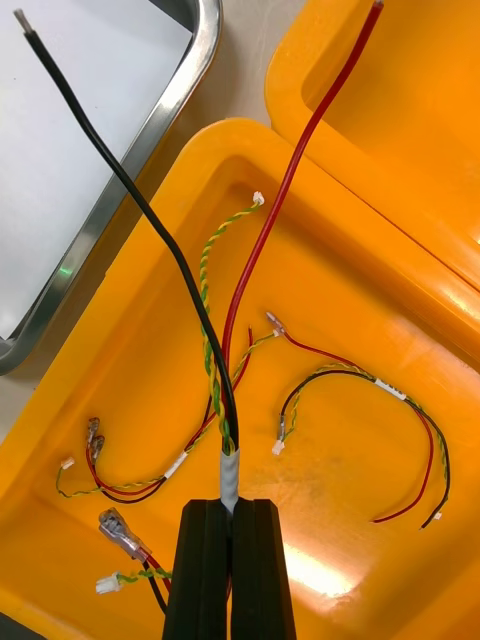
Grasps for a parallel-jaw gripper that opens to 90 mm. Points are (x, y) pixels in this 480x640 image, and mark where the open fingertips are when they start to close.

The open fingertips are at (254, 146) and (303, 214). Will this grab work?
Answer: Yes

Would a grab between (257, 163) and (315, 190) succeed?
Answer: Yes

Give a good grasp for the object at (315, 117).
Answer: [[268, 140], [324, 169]]

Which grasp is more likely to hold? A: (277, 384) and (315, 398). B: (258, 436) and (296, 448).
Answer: B

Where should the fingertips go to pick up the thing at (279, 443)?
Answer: [[270, 452], [302, 406]]

